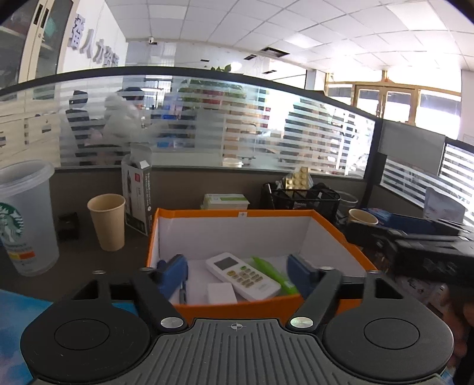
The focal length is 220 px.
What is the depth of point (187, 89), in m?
0.410
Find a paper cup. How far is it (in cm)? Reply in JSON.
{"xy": [107, 221], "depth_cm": 34.2}
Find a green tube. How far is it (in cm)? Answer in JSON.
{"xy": [274, 274], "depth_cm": 35.1}
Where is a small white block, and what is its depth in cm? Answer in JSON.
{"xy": [221, 292], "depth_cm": 29.7}
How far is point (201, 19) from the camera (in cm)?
262.7
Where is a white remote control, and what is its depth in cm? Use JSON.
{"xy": [242, 275], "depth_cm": 33.4}
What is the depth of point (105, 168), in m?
0.417
